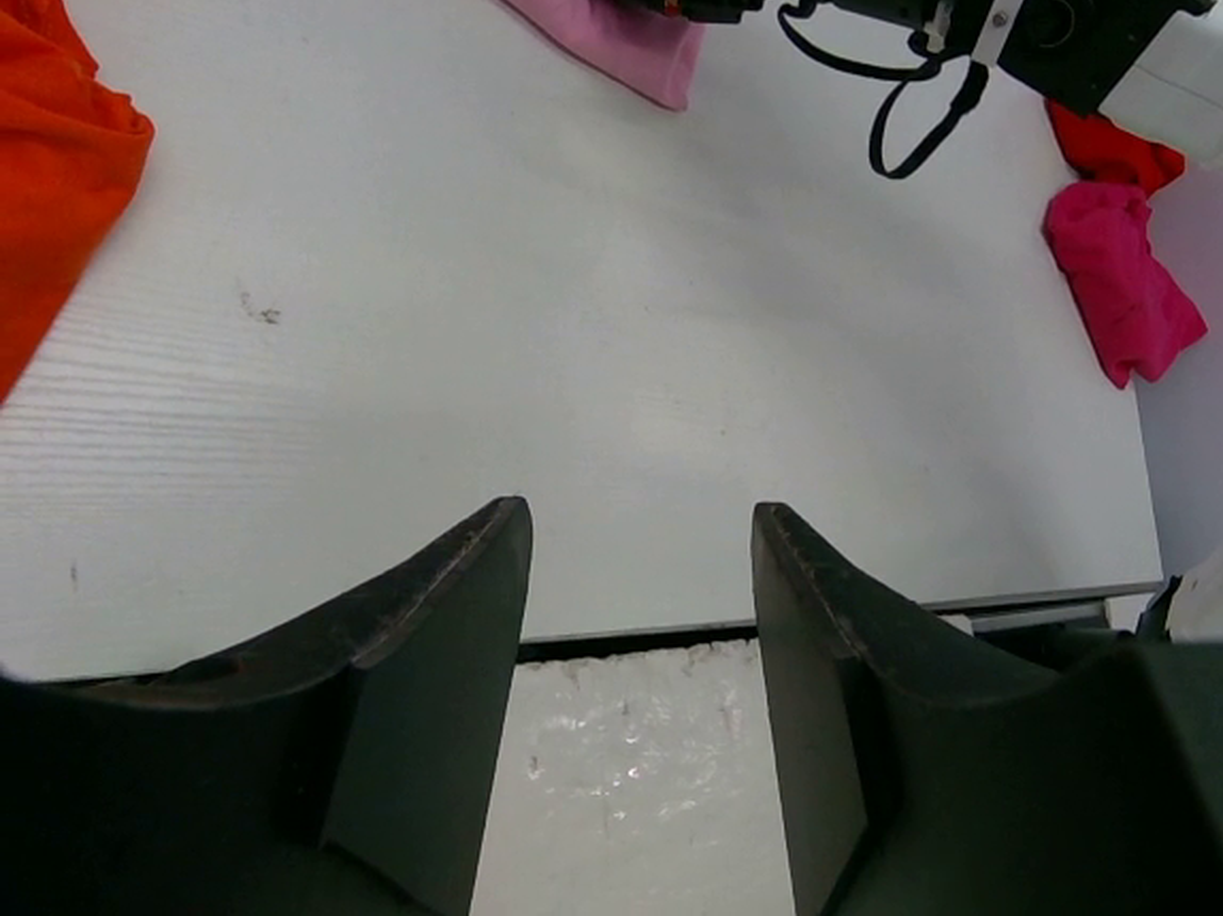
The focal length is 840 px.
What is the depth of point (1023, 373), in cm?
70.1
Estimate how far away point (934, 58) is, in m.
0.363
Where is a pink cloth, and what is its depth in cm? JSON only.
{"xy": [1143, 320], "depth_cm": 77.0}
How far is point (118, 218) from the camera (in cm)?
29.3
